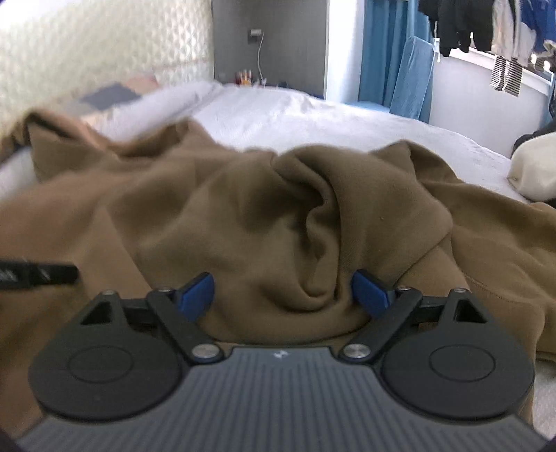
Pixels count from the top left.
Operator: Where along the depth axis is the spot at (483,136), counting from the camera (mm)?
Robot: 1562 millimeters
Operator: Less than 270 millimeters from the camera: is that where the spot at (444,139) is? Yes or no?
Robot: no
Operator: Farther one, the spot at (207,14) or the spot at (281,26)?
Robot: the spot at (281,26)
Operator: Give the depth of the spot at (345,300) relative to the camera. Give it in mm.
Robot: 130 millimeters
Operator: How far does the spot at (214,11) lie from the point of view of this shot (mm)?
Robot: 1010 millimeters
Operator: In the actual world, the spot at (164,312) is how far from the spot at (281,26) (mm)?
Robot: 1702 millimeters
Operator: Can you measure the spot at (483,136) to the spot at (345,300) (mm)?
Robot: 2294 millimeters
